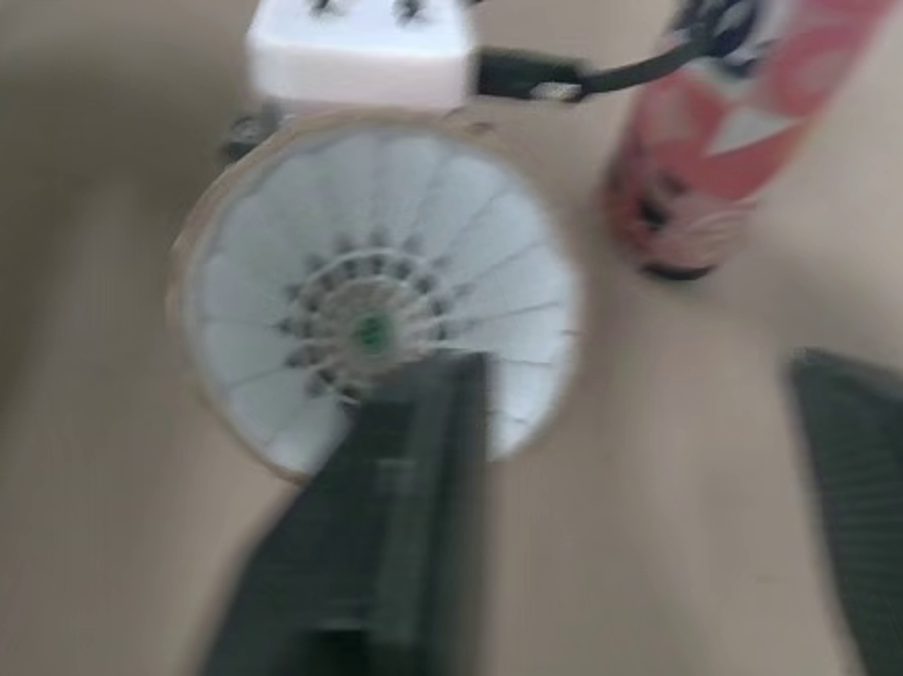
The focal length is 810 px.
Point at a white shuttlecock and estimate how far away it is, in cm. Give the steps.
Position in the image: (374, 244)
Endpoints: (174, 313), (576, 270)
Size in the image = sqrt((576 - 174)^2 + (313 - 270)^2) = 404 px
Physical size ≈ 7.0 cm
Distance from the camera = focal length * physical size / size in the image = 810 * 7.0 / 404 = 14.0 cm
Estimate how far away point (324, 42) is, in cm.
16.0
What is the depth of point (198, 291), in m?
0.138
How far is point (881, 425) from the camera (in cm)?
7.7
